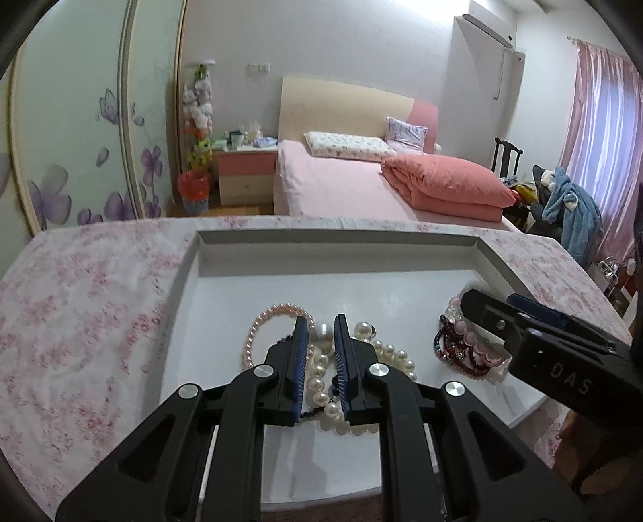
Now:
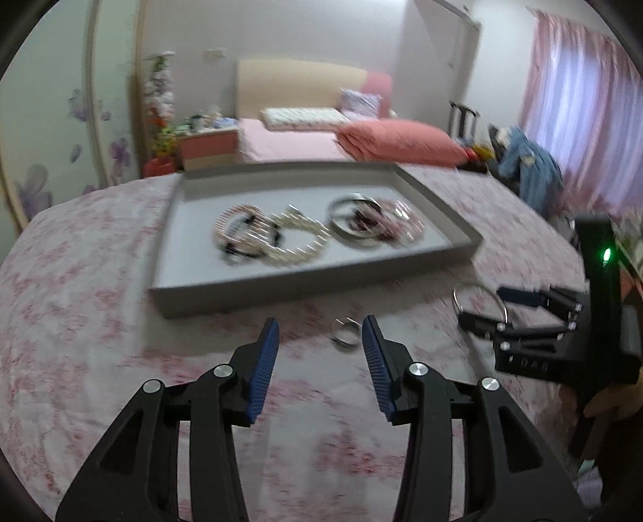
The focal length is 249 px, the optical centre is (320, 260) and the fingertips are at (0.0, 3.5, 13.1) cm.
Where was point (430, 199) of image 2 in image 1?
[511, 283]
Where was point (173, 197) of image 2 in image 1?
[187, 264]
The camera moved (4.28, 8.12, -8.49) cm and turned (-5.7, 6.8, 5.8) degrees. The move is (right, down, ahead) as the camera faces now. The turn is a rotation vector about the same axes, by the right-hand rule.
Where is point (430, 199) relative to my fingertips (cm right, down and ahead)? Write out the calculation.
Same point in image 1: (511, 283)
Lens distortion: too large to triangulate
Depth by eye ≈ 31.4 cm
Right of the camera ≈ 15.2 cm
Down from the camera ≈ -8.6 cm
Offset = (right, down, depth) - fingertips = (15.2, -8.6, 31.4) - (0.0, 3.5, 13.1) = (15.2, -12.1, 18.3) cm
Would the fingertips close on that exact spot? no
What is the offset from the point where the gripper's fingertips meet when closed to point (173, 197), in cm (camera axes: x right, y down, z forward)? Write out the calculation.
Same point in image 1: (187, 264)
Lens distortion: too large to triangulate
Depth by eye ≈ 23.8 cm
Right of the camera ≈ -16.6 cm
Down from the camera ≈ -7.2 cm
Offset = (right, down, depth) - fingertips = (-16.6, -7.2, 23.8) - (0.0, 3.5, 13.1) = (-16.6, -10.7, 10.7) cm
Would the fingertips close on that exact spot? no
